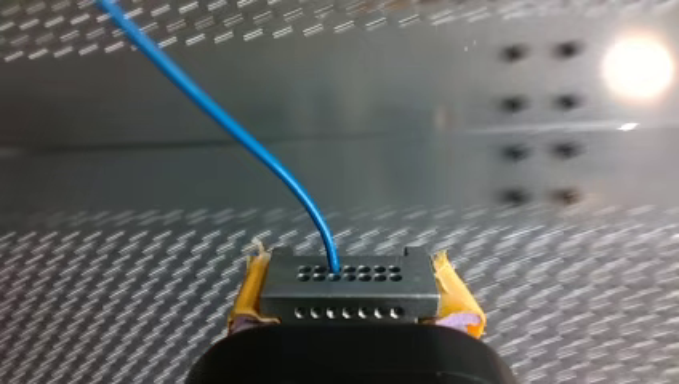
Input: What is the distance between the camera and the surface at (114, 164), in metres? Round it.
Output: I'd estimate 0.36 metres.
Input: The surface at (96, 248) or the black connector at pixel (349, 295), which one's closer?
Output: The nearer one is the black connector at pixel (349, 295).
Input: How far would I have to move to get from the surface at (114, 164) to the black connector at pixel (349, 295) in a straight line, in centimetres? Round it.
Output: I'd say 30 centimetres.
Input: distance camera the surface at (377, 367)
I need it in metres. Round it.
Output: 0.08 metres, roughly.
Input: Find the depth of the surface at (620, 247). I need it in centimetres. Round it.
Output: Close to 31 centimetres.
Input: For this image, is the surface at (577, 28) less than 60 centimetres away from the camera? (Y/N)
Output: Y
